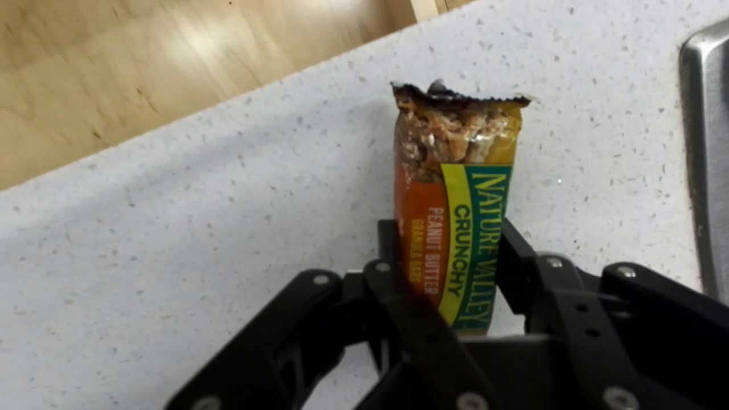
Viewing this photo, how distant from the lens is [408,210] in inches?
5.46

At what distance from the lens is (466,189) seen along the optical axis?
13.4 cm

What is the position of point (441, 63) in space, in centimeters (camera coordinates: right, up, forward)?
(3.0, 5.6, 16.9)

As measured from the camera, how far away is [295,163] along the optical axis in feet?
0.581

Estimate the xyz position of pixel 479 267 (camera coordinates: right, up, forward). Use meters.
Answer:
(0.039, -0.024, 0.145)

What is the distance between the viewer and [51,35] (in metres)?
0.294

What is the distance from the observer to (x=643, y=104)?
180 mm

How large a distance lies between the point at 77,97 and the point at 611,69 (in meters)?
0.344

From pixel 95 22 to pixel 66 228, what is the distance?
19.0cm

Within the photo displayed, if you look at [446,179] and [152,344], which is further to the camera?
[152,344]

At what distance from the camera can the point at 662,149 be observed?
0.186 meters

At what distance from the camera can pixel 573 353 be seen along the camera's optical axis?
8.1cm

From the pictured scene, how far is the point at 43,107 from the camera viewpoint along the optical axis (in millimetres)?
308

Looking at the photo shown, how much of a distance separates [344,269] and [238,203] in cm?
5.6

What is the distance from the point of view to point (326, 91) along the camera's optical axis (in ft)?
0.556

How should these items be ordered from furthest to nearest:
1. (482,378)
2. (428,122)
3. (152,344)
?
(152,344) → (428,122) → (482,378)

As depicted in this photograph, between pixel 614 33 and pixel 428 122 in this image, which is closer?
pixel 428 122

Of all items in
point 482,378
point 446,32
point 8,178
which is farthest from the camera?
point 8,178

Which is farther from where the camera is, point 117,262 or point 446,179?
point 117,262

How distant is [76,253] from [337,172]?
0.394ft

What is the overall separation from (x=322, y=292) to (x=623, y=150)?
152 mm

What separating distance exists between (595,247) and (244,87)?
256mm

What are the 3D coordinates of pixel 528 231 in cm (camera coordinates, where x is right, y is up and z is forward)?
(7.5, -1.5, 19.4)
